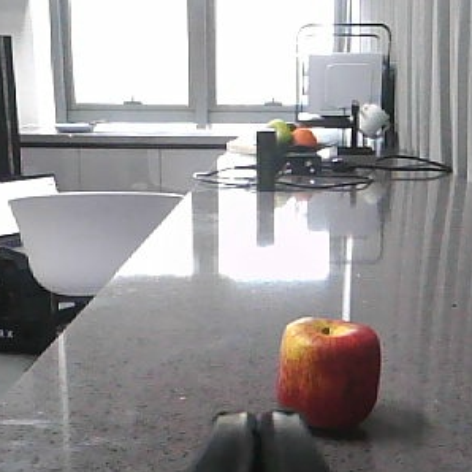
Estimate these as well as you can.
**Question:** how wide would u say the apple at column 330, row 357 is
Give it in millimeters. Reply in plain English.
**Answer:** The apple at column 330, row 357 is approximately 63 millimeters in width.

